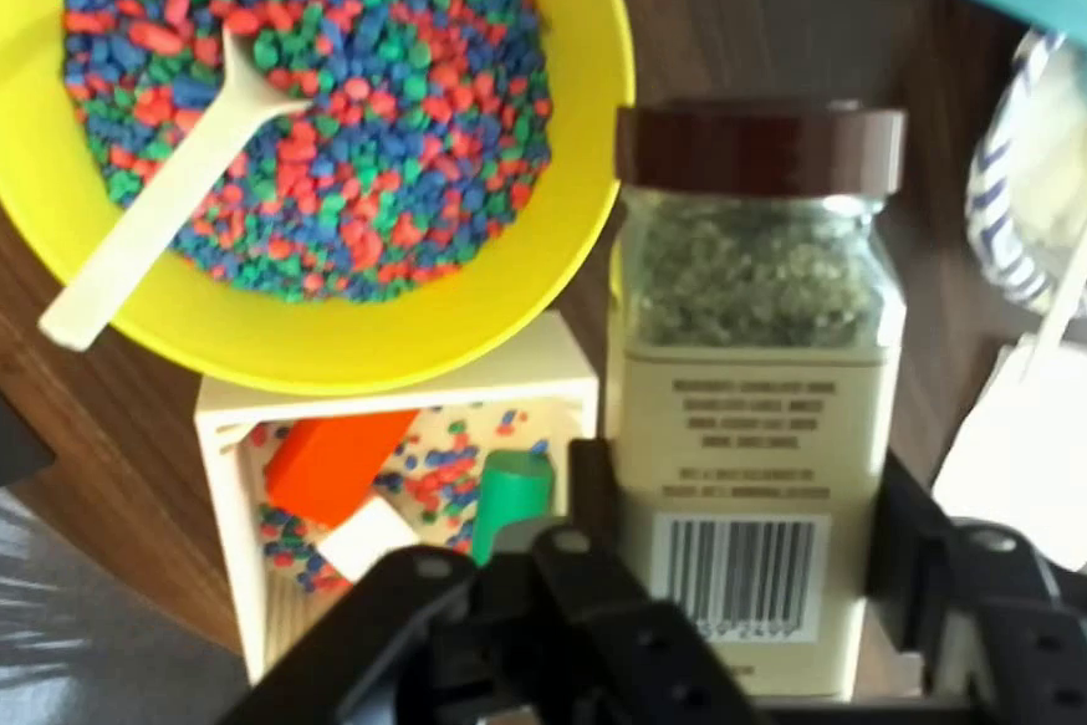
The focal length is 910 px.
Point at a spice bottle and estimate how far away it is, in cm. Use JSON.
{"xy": [759, 307], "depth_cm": 13.1}
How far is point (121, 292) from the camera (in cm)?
20.2
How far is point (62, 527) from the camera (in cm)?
36.6
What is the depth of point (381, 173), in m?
0.28
